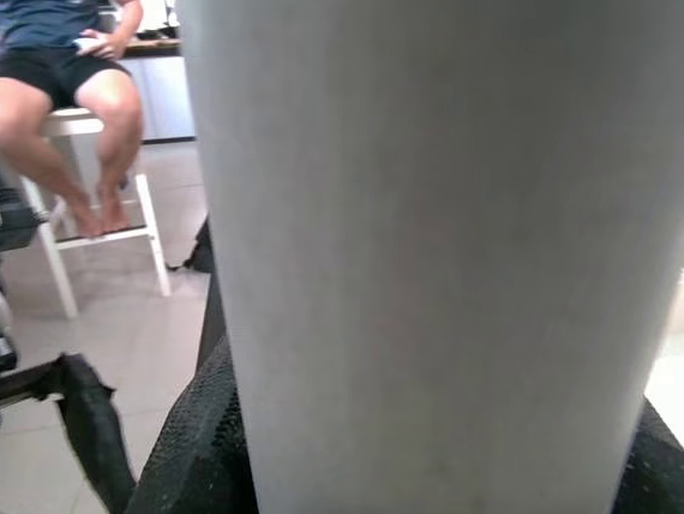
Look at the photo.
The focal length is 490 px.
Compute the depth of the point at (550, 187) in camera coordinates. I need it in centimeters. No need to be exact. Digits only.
4
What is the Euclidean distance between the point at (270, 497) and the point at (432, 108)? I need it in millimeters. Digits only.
50
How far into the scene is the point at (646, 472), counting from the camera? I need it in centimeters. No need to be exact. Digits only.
6
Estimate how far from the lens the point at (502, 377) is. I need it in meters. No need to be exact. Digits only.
0.05
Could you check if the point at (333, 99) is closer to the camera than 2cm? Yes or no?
no
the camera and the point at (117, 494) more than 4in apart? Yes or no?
yes
